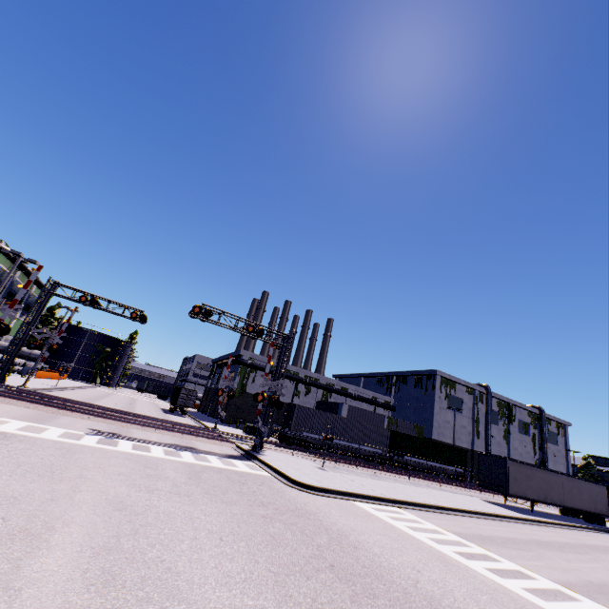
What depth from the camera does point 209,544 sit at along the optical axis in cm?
623

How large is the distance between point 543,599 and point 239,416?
41266 millimetres

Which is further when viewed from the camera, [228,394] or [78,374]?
[78,374]

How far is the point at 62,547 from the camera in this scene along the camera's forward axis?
4.89 meters

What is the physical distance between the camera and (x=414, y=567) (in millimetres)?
7715

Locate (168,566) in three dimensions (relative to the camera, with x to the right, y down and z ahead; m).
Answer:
(-2.27, 4.39, 5.09)

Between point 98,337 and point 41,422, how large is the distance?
242 feet

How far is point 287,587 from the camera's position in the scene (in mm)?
5352

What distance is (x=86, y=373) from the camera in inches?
2913

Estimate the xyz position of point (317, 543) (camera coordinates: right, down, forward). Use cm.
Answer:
(33, 606, 771)

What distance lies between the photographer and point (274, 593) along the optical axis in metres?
5.08

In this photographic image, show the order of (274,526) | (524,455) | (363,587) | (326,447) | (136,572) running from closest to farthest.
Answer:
(136,572), (363,587), (274,526), (326,447), (524,455)

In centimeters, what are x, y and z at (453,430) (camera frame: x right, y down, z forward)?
(2224, 1883, 4547)

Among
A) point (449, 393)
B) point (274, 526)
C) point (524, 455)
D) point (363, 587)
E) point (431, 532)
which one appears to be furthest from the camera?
point (524, 455)

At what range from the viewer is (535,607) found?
709 centimetres

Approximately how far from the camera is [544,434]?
59094 millimetres

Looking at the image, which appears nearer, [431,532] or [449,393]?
[431,532]

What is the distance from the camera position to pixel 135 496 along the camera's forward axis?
7.90m

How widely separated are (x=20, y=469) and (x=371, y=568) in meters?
9.03

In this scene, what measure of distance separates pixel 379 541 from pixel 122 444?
11.5 m

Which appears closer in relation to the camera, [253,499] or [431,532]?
[253,499]

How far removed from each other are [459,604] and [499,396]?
6111cm

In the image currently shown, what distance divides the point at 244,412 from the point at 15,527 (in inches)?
1661
